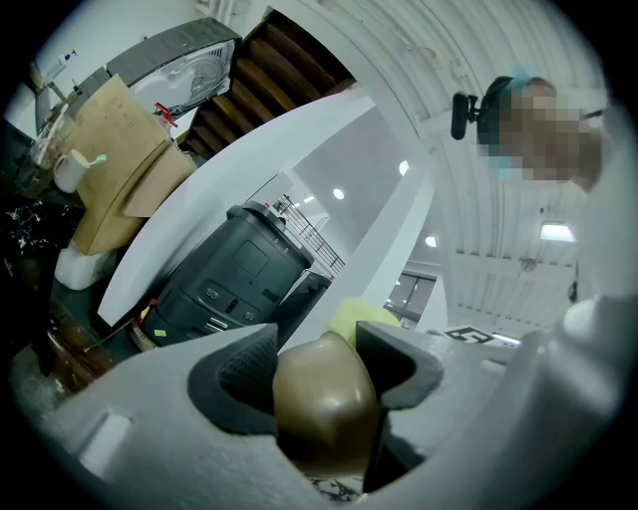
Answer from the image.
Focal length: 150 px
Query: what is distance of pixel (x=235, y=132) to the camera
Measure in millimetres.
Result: It's roughly 1482 millimetres from the lens.
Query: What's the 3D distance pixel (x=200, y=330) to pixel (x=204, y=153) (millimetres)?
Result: Somewhere around 2285 millimetres.
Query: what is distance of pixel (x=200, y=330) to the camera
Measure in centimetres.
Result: The depth is 57.3 centimetres.
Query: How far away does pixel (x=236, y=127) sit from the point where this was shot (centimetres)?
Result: Pixel (x=236, y=127) sits about 140.4 centimetres away.
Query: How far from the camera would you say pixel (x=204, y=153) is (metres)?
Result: 1.593 metres.
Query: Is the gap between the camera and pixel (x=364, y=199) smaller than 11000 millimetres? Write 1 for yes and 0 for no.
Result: 1
